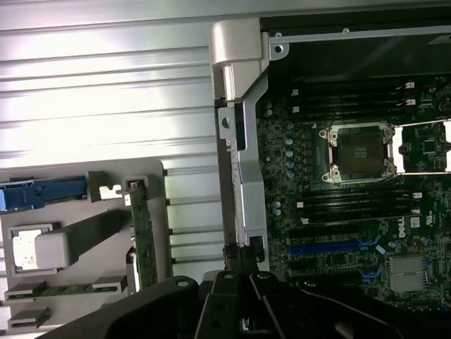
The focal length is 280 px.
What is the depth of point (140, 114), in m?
0.364
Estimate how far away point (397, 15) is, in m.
0.198
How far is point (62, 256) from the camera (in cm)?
22.3
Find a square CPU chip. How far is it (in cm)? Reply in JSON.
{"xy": [361, 146], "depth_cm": 34.7}
